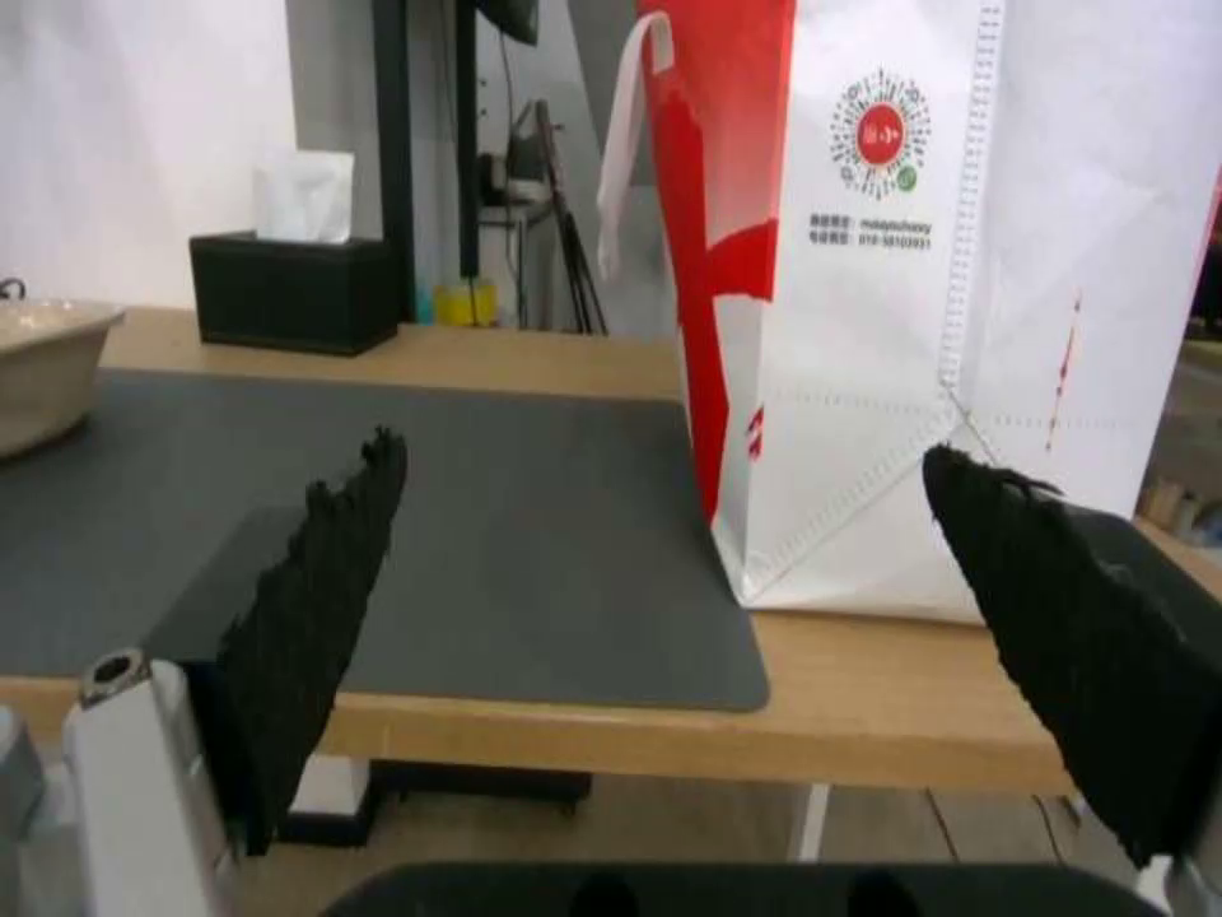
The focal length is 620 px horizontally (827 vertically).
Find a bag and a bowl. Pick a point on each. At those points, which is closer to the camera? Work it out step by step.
Bag: at (936, 205), depth: about 30.2 cm
Bowl: at (52, 339), depth: about 45.5 cm
Comparison: 30.2 < 45.5
Closer: bag
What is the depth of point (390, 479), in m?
0.119
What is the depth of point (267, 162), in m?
0.779
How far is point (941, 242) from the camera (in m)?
0.305
